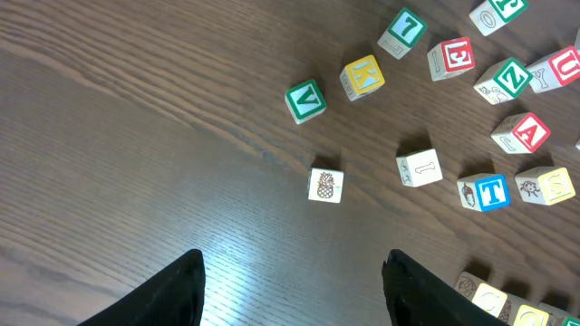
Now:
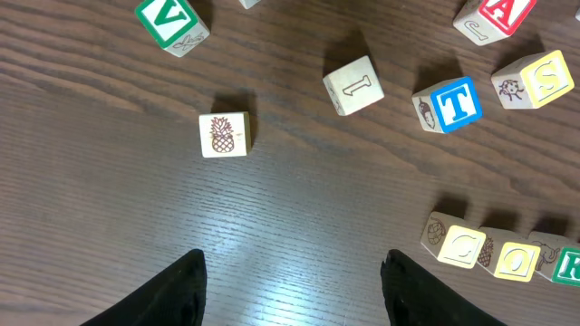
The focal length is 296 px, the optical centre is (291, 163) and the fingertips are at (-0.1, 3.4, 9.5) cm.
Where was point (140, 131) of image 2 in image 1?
[255, 171]
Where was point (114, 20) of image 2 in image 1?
[258, 91]
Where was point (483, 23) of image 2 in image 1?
[514, 140]
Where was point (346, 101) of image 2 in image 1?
[416, 177]
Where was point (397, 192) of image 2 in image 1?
[437, 251]
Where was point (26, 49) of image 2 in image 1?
[192, 100]
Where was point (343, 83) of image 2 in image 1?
[416, 164]
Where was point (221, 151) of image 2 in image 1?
[322, 197]
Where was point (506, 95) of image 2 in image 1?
[525, 191]
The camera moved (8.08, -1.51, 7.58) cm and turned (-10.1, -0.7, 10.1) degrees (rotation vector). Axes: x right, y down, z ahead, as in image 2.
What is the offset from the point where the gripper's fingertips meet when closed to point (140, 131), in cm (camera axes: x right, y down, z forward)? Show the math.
Match in image 1: (255, 171)
Lens distortion: small
Without the rotation = (255, 171) rotated by (10.1, 0.7, -10.1) degrees = (256, 125)
Disparity in x = 256 - 140 = 116 px
Pixels from centre = 256 - 291 = -35 px
Depth = (focal length × move right - pixels from centre × move ahead) / disparity = (296 × 8.08 - (-35) × 7.58) / 116 = (2391.68 - (-265.3)) / 116 = 2656.98 / 116 = 22.9 cm
Right of the camera ≈ -11.9 cm
Down from the camera ≈ -2.5 cm
From the fingertips = (right, down, depth) - fingertips = (-11.9, -2.5, 22.9) - (-0.1, 3.4, 9.5) = (-11.8, -5.9, 13.4) cm
Would closing now pinch that exact spot? no
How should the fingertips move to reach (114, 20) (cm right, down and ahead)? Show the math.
Match in image 1: (258, 91)
Lens distortion: small
Without the rotation = (258, 91) rotated by (10.1, 0.7, -10.1) degrees = (242, 40)
Disparity in x = 242 - 114 = 128 px
Pixels from centre = 242 - 291 = -49 px
Depth = (focal length × move right - pixels from centre × move ahead) / disparity = (296 × 8.08 - (-49) × 7.58) / 128 = (2391.68 - (-371.42)) / 128 = 2763.1 / 128 = 21.6 cm
Right of the camera ≈ -13.1 cm
Down from the camera ≈ -10.6 cm
From the fingertips = (right, down, depth) - fingertips = (-13.1, -10.6, 21.6) - (-0.1, 3.4, 9.5) = (-13.0, -14.0, 12.1) cm
Would closing now pinch that exact spot? no
